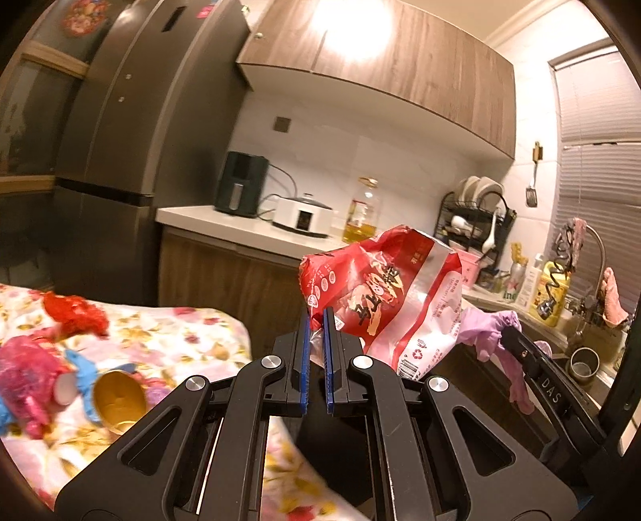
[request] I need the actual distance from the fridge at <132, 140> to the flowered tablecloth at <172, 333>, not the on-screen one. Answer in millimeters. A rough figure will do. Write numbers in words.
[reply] Six hundred seventy-two millimetres.
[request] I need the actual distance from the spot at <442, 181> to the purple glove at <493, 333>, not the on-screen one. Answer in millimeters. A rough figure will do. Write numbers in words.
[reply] One thousand four hundred twenty-five millimetres.
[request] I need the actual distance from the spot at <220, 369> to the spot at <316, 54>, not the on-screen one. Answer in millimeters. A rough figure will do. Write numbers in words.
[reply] One thousand two hundred twenty-six millimetres.
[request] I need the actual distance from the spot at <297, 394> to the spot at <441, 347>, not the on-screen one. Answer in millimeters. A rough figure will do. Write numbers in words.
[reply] One hundred twenty-seven millimetres.
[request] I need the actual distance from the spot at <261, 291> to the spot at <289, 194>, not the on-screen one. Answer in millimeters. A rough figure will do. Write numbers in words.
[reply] Six hundred fifty-four millimetres.
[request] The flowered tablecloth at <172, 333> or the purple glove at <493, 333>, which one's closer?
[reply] The purple glove.
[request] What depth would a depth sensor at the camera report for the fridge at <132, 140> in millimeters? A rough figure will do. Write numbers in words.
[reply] Five hundred eighty-seven millimetres.
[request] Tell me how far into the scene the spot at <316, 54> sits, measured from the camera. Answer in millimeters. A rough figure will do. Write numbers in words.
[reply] Eight hundred forty millimetres.
